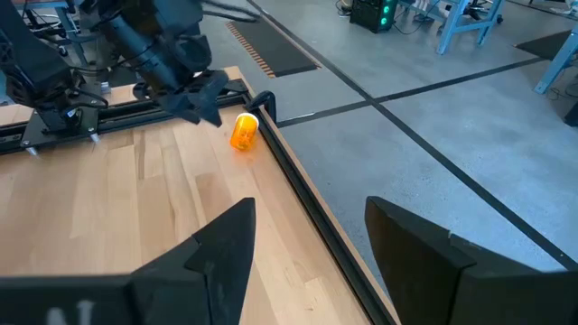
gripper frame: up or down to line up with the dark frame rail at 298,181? The gripper should go down.
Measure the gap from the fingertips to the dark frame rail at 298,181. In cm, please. Something like 38 cm.
